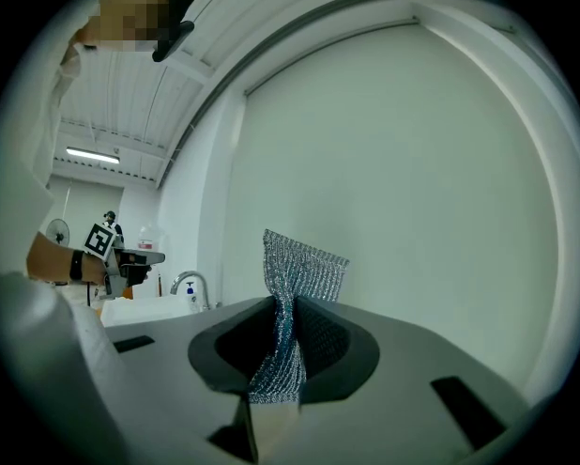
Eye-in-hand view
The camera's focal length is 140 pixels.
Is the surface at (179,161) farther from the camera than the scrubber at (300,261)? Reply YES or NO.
YES

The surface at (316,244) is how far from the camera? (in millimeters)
461 mm

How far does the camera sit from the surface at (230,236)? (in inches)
30 in

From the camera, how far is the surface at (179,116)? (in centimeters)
133 cm

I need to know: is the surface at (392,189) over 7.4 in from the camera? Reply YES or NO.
YES

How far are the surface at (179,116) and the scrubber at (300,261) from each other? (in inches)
101 in

